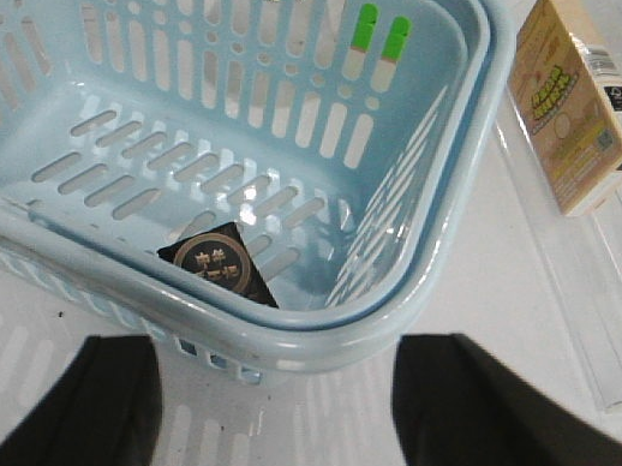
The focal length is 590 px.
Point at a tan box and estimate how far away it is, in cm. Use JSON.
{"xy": [587, 132], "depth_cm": 40.9}
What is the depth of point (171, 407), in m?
0.36
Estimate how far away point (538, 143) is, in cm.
46.5
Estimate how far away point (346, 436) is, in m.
0.36
